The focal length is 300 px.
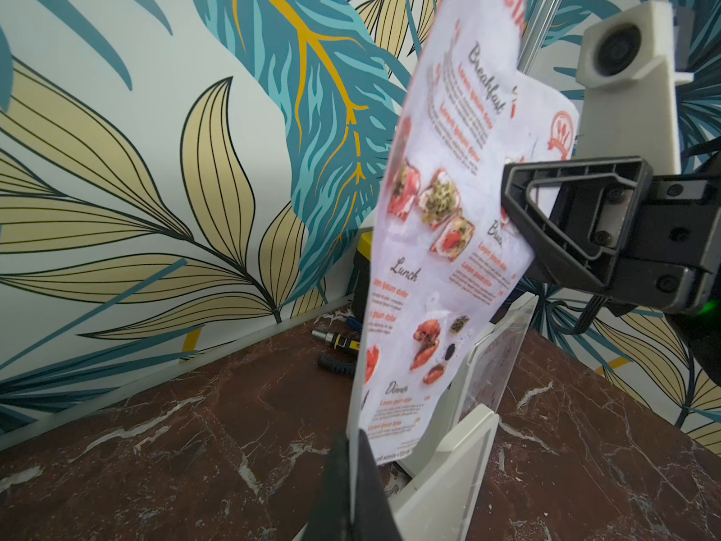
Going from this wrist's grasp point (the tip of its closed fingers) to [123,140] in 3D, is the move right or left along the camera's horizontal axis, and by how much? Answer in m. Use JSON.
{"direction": "left", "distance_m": 0.216}

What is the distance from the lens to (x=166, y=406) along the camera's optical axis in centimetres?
36.6

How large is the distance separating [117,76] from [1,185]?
0.402ft

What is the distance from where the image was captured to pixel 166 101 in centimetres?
28.1

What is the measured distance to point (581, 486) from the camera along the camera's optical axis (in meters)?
0.432

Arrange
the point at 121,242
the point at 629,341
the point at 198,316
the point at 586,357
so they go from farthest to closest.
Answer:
the point at 586,357
the point at 629,341
the point at 198,316
the point at 121,242

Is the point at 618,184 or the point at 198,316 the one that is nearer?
the point at 618,184

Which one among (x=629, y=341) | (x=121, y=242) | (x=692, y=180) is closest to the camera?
(x=692, y=180)

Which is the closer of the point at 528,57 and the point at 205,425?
the point at 205,425

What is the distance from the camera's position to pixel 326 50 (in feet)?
1.216

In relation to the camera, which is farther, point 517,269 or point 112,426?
point 112,426

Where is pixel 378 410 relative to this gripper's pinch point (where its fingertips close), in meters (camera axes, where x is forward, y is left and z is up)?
(0.030, -0.011, -0.004)

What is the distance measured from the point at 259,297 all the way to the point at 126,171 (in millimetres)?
252

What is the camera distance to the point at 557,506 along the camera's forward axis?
40.2 cm

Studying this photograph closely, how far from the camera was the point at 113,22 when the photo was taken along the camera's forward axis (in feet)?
0.761

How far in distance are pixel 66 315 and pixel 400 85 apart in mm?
525

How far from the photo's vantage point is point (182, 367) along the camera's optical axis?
0.425 meters

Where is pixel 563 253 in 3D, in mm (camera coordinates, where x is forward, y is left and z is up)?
(153, -99, 8)

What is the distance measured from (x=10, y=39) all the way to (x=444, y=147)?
312 millimetres

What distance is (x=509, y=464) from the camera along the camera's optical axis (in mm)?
431

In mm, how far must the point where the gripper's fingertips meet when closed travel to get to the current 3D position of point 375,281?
48

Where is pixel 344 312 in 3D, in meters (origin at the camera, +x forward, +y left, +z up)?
(0.590, 0.034, -0.077)

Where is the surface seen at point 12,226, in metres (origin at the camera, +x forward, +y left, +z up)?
(0.245, 0.297, 0.035)

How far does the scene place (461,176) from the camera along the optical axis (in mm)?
113

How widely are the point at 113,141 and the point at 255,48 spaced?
16.5 centimetres

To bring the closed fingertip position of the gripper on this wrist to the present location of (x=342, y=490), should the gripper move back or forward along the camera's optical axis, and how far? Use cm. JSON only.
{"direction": "back", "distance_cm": 2.6}

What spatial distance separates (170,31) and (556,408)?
2.351ft
